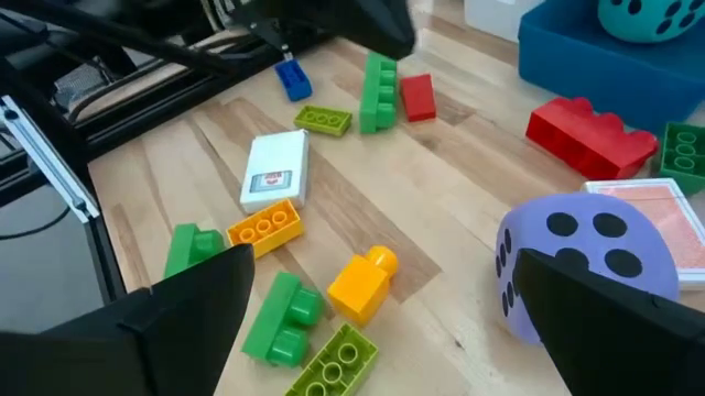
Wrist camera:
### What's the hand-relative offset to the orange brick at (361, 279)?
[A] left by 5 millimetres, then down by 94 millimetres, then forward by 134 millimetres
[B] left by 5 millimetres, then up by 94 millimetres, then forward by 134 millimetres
[A]

